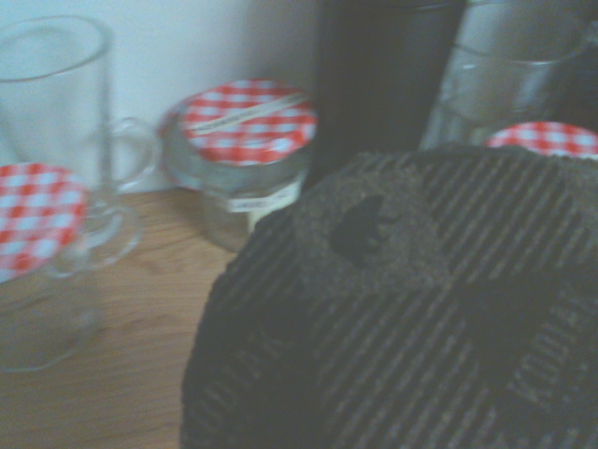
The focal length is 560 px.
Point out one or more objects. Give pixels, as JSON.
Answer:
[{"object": "glass mug", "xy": [65, 112]}, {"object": "wide ribbed black lid", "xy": [403, 309]}]

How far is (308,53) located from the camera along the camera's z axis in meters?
0.460
